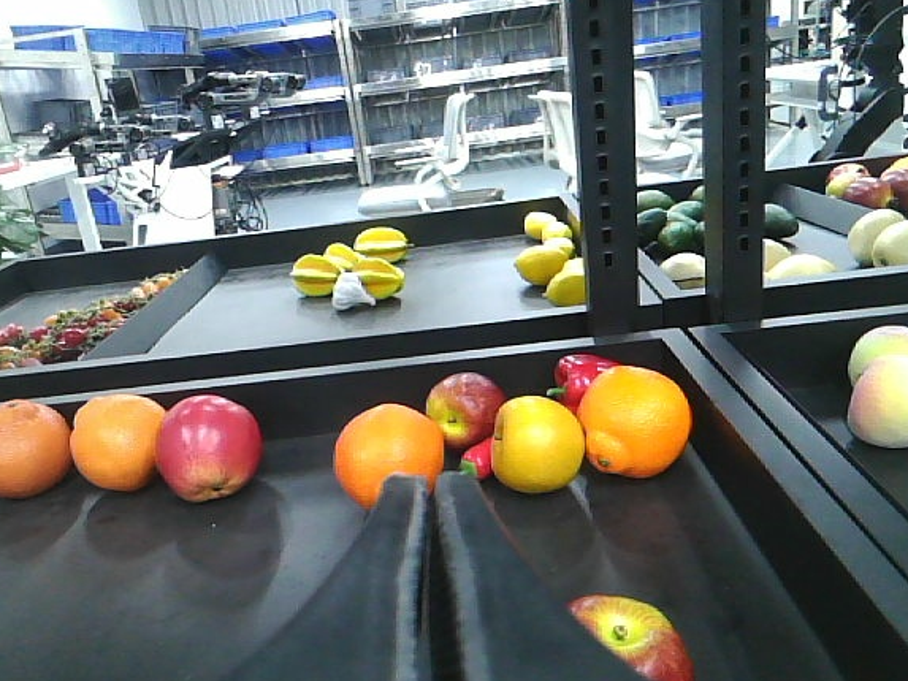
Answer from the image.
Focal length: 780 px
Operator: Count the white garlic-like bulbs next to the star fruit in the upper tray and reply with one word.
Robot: One
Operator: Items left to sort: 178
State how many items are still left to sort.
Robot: 178 items
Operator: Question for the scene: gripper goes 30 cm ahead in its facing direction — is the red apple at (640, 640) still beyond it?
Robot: No.
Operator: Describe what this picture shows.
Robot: A robot gripper reaches over black display trays holding assorted fruit and vegetables, with office chairs, equipment and storage shelves in the room behind.
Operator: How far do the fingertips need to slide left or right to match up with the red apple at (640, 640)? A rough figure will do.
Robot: 11 cm to the right.
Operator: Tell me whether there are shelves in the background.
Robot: Yes, there are.
